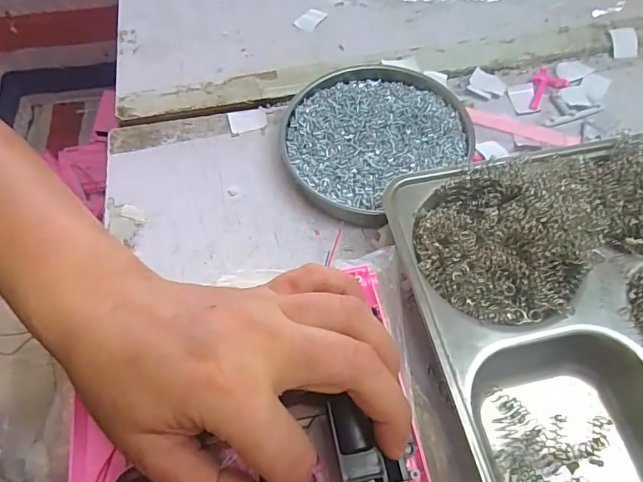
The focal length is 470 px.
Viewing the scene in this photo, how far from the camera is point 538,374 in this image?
26.4cm

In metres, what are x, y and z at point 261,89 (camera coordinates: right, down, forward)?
(-0.049, -0.124, 0.385)

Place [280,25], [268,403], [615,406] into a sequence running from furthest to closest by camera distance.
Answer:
[280,25], [615,406], [268,403]

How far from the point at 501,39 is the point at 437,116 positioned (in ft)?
0.402

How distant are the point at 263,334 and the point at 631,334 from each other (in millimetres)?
201

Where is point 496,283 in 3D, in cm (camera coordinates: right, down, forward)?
(9.9, 2.4, 26.5)

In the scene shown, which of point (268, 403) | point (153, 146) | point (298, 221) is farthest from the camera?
point (153, 146)

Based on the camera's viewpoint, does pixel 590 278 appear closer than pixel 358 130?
Yes

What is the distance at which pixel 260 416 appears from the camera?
16.9cm

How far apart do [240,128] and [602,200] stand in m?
0.259

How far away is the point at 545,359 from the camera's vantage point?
26.5 cm

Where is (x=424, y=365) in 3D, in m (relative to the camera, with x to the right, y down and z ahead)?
(0.061, 0.074, 0.279)

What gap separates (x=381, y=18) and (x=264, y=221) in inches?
8.90

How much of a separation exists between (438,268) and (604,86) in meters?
0.245

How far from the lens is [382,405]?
0.181 meters

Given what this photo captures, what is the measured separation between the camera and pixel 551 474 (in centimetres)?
24.5

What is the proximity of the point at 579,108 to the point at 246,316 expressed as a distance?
31.8 cm

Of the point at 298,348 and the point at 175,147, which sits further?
the point at 175,147

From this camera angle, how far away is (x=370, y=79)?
0.372 meters

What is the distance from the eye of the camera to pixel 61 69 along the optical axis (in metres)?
1.189

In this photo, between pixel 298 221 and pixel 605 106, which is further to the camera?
pixel 605 106

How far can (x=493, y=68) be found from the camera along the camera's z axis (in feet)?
1.294

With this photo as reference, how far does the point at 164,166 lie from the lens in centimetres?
35.9
